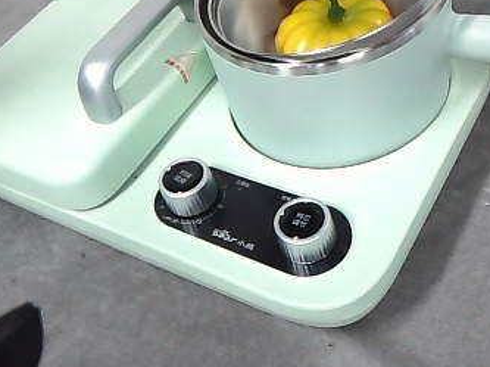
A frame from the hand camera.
If one person said the knob at (187, 184) is left of the yellow pumpkin at (327, 19) and another said the yellow pumpkin at (327, 19) is left of the knob at (187, 184), which claim would be right, the first claim or the second claim?
the first claim
Would a gripper nudging the yellow pumpkin at (327, 19) straight to the image's vertical midline push it left or right?
left
Which is safer from a crop that removes the top part of the photo, the knob at (187, 184) or the yellow pumpkin at (327, 19)?
the knob
